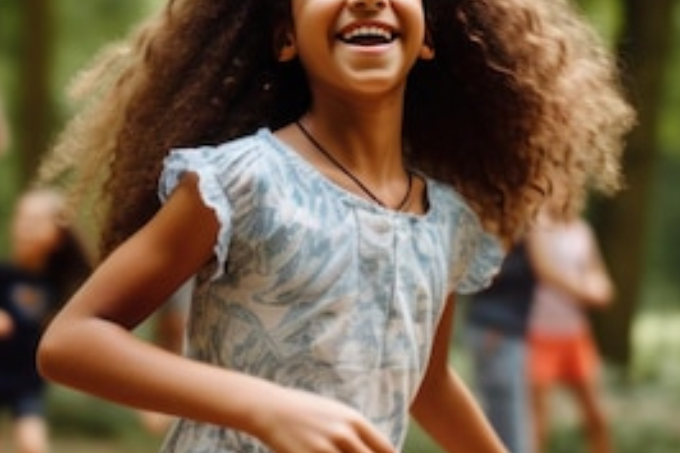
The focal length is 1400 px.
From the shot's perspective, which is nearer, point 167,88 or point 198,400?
point 198,400

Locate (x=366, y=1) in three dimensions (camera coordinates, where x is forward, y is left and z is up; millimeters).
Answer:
(2378, -45, 381)

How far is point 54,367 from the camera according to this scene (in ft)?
6.87

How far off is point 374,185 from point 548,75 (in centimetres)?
60

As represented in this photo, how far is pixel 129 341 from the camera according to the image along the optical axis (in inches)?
81.4

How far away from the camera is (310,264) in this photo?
90.2 inches

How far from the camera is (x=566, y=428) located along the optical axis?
491 inches

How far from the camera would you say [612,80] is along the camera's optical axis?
319 centimetres

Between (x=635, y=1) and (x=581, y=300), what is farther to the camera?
(x=635, y=1)

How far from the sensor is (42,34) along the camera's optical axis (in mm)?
14097

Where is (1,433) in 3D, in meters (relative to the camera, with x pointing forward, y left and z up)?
(13.28, 3.25, -1.99)

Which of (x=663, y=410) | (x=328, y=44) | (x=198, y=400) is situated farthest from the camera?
(x=663, y=410)

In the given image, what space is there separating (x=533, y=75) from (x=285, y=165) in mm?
744

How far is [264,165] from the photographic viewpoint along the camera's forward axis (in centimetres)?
229

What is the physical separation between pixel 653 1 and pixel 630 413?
4.20m

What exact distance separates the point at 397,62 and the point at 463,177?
467 millimetres

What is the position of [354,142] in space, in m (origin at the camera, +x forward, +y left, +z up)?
(2.47, -0.02, 0.15)

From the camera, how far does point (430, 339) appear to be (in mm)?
2504

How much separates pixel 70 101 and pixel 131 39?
192 mm

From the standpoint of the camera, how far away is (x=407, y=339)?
239 cm

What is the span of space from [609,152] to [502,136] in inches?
11.4

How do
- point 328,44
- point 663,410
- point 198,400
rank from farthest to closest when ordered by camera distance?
point 663,410 → point 328,44 → point 198,400

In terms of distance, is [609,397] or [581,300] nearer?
[581,300]
